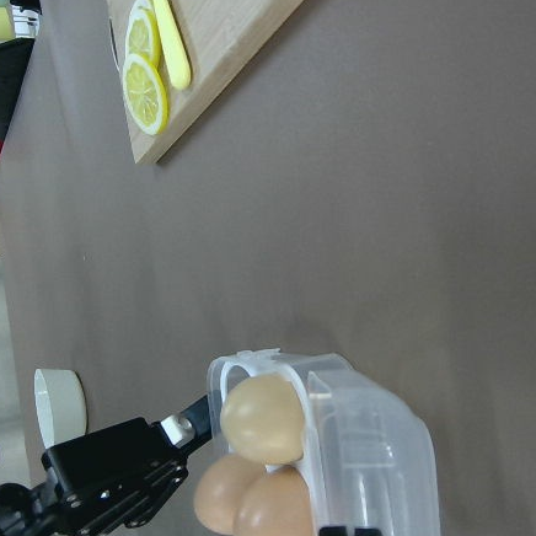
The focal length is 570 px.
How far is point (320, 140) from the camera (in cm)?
28.7
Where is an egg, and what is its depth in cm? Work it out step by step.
Location: (263, 421)
Edges: (262, 375), (262, 462)
Size in the image = 462 − 375 = 87 px
Actual size ≈ 3.6 cm
Distance from the camera = focal length × actual size / size in the image = 570 × 3.6 / 87 = 23.6 cm
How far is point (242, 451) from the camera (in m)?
0.241
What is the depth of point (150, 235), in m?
0.503
